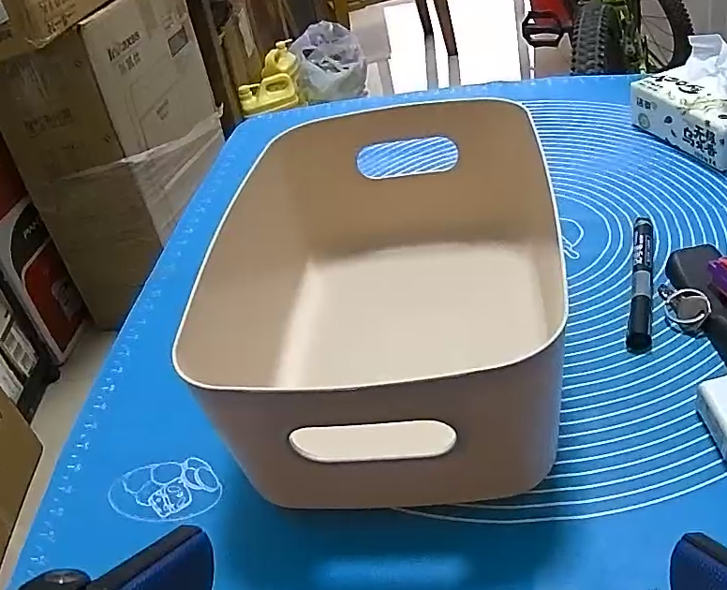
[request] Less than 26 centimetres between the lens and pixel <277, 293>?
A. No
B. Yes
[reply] A
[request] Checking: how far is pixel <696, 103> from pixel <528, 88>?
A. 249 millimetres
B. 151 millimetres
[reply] A
